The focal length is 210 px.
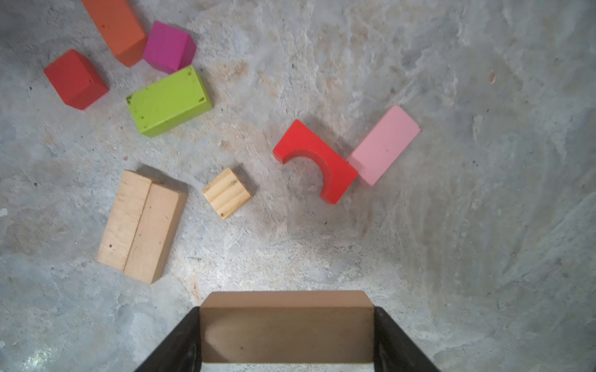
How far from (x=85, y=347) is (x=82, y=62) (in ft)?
0.76

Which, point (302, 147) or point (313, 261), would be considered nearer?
point (302, 147)

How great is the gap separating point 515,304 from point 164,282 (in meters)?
0.32

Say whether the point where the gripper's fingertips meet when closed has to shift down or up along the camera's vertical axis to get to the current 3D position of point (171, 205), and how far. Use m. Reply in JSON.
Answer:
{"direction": "up", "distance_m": 0.046}

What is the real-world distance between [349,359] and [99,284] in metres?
0.22

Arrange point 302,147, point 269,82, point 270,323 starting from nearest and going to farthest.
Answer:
point 270,323, point 302,147, point 269,82

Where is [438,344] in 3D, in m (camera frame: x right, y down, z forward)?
(0.138, 0.123, 0.191)

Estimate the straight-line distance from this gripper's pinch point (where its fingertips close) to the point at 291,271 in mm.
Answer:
94

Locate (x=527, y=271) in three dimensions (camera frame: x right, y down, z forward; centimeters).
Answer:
(21.9, 6.0, 18.9)

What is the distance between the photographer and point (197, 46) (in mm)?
182

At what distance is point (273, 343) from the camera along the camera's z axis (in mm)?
89

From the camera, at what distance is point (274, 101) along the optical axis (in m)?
0.18

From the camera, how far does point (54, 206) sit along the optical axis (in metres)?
0.18

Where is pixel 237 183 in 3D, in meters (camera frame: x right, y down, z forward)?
(-0.042, -0.013, 0.171)

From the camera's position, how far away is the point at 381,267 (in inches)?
7.40

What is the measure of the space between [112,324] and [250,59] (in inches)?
9.94

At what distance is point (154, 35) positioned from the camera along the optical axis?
0.547 ft

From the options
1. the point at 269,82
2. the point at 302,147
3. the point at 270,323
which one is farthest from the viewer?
the point at 269,82

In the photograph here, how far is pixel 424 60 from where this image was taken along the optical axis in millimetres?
183

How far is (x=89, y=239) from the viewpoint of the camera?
0.18 metres

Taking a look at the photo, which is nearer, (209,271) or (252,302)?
(252,302)

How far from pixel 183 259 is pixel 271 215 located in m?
0.09

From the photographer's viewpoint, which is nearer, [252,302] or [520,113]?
[252,302]

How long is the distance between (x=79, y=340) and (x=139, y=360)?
57 millimetres

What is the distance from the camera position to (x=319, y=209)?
0.610 feet

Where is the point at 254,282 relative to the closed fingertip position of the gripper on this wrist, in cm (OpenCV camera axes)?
(-2.9, 1.8, 9.3)

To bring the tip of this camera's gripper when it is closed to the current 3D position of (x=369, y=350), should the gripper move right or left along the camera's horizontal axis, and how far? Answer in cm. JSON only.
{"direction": "right", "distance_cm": 3.5}
